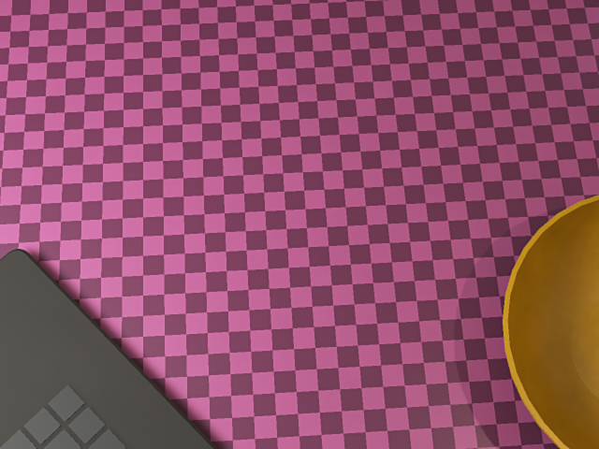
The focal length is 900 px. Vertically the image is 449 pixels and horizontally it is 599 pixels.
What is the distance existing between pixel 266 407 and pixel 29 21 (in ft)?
1.10

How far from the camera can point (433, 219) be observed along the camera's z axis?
2.013ft

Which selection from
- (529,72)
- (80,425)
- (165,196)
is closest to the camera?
(80,425)

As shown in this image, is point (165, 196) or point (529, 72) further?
point (529, 72)

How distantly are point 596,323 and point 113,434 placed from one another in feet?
1.04

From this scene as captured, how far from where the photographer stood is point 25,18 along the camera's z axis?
66.3 centimetres

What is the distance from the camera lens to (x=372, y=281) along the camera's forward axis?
59.7cm

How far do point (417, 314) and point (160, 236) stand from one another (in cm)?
18.0

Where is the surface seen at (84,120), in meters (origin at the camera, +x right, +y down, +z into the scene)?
(-0.152, -0.074, 0.635)

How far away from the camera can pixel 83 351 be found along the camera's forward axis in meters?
0.56

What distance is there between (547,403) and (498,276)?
9.2 centimetres

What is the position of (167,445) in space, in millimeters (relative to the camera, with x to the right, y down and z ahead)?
(-80, 134, 544)

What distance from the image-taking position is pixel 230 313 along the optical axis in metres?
0.59

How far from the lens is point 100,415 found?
0.55 metres

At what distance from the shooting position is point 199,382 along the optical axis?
0.57 m

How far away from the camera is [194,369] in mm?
573

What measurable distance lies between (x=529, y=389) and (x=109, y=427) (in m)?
0.26

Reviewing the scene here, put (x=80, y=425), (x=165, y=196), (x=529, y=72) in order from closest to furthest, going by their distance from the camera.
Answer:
1. (x=80, y=425)
2. (x=165, y=196)
3. (x=529, y=72)

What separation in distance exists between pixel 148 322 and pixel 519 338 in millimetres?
238

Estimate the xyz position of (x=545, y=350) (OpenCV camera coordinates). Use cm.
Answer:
(15.7, 8.1, 57.4)

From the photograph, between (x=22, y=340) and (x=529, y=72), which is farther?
(x=529, y=72)

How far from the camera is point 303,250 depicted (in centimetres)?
60.4
